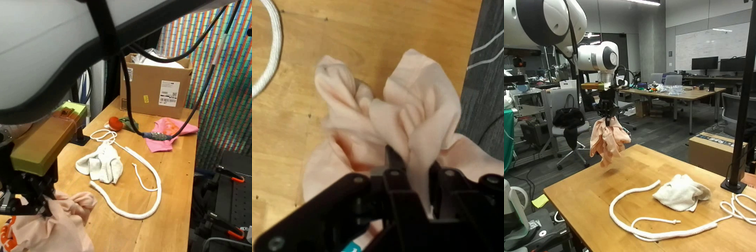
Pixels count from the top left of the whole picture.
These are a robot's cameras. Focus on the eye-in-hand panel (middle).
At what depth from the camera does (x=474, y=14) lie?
0.409 metres

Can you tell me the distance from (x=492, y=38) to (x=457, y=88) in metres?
1.172

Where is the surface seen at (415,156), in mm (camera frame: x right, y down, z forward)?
(22, 18, 152)

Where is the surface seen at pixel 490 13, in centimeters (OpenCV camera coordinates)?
(59.0, -58.9, 139.5)

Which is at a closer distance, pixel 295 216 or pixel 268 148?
pixel 295 216

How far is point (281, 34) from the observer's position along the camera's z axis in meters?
0.393

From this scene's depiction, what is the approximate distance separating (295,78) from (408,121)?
287 mm

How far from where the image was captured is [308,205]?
0.328ft

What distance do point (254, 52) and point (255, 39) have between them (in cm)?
1.9

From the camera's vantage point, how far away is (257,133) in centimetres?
40.7

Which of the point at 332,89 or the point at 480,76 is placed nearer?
the point at 332,89

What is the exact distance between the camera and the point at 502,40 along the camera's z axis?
1415 millimetres

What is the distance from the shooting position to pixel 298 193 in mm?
423

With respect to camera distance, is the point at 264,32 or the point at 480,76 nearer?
the point at 264,32

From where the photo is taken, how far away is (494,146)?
1.502 metres

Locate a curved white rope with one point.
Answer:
(274, 45)

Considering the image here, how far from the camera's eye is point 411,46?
40.8 cm

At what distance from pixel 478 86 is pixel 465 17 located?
3.644 ft

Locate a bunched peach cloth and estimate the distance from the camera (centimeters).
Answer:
(430, 91), 17.1 centimeters
